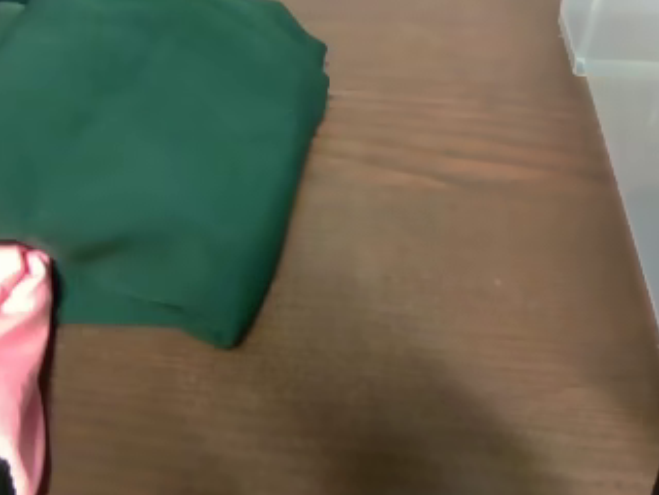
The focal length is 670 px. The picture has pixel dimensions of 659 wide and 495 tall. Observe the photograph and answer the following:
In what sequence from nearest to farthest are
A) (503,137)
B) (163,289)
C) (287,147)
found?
(163,289) < (287,147) < (503,137)

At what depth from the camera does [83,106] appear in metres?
0.238

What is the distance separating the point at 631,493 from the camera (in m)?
0.218

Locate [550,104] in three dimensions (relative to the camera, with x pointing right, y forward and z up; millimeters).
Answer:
(116, 353, 75)

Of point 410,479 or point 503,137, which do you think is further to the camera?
point 503,137

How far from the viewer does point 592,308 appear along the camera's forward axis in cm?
26.8

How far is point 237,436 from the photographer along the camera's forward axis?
0.757 feet

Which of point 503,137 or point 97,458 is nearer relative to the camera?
point 97,458

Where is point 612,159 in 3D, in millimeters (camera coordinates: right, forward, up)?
(130, 310, 40)

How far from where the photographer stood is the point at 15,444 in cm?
20.4

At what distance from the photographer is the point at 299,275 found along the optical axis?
0.278 m

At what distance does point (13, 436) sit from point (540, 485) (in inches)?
6.67

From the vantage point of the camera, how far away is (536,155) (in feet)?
1.074

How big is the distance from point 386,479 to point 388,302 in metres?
0.073

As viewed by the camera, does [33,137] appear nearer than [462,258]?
Yes

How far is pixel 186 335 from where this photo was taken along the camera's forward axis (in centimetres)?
25.8

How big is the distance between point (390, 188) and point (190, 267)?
11.1cm

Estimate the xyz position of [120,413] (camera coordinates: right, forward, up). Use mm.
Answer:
(-75, 236, -59)

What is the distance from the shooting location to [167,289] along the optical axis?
24.2 centimetres

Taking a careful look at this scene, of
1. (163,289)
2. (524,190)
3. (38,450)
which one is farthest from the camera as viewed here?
(524,190)

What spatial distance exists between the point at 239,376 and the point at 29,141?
0.361ft

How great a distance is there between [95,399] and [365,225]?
0.432 feet
